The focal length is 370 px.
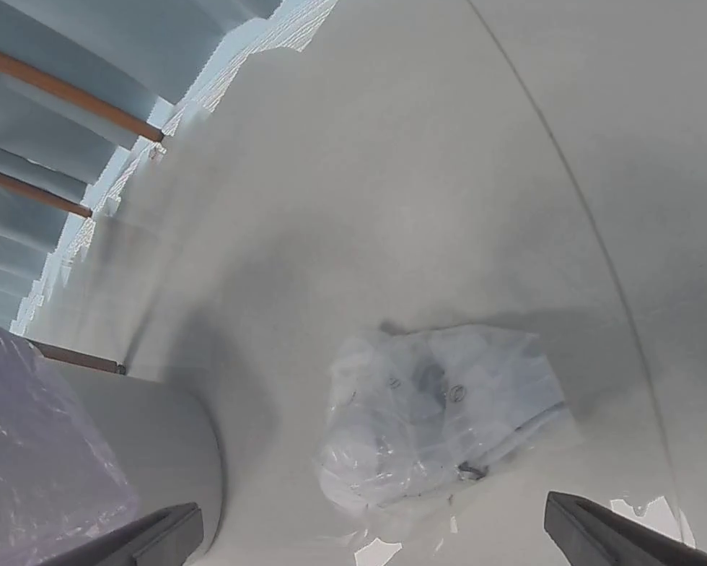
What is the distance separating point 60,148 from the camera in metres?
0.655

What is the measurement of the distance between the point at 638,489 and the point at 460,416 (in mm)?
99

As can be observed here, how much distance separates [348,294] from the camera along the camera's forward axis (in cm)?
26.6

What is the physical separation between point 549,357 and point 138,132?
0.715 meters

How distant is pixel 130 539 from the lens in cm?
6.1

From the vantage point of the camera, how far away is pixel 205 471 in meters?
0.266

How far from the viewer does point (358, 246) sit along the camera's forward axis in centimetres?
27.5

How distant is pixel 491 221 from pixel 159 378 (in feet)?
1.239

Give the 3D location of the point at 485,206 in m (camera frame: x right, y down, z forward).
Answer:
(0.082, -0.049, 0.226)

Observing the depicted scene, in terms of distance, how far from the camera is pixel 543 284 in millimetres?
191

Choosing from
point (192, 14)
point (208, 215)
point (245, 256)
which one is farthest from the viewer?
point (192, 14)

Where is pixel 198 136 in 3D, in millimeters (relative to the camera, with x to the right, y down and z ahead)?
(-232, -222, 528)

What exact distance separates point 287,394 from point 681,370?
25.1cm

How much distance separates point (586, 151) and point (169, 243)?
0.471 metres

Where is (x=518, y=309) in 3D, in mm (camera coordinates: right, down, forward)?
(91, 13, 195)

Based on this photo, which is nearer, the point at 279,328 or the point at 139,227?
the point at 279,328

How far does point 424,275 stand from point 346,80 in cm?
23.5

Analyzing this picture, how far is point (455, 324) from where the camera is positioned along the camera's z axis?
0.213 m

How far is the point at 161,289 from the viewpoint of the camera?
1.473 feet

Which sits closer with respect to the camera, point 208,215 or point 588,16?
point 588,16

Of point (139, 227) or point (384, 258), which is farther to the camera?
point (139, 227)

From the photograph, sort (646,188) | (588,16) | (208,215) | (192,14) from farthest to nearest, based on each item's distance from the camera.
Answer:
(192,14) > (208,215) > (588,16) > (646,188)

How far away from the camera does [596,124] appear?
19.8cm
